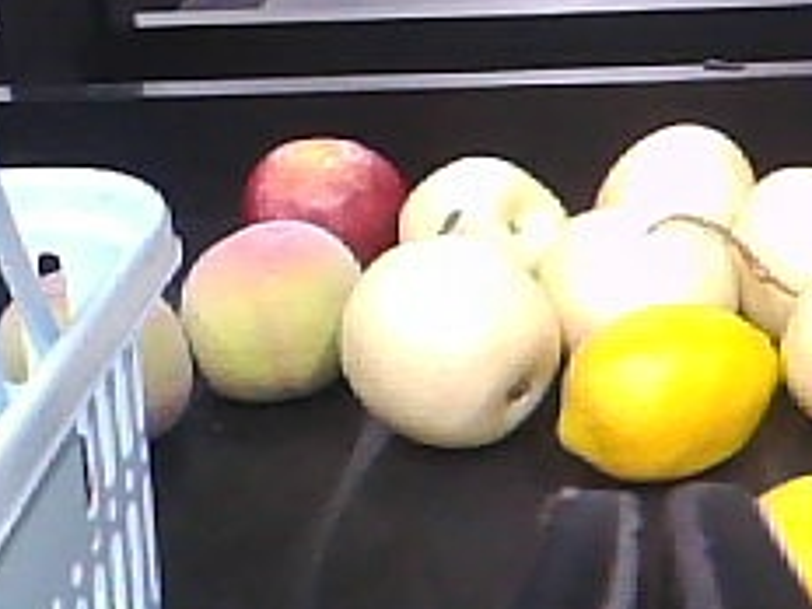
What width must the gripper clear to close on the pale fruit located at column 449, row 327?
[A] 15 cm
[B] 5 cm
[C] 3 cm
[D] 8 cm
D
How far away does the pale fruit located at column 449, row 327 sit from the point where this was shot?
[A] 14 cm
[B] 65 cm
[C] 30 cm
B
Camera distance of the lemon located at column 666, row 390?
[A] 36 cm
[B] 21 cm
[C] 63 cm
C
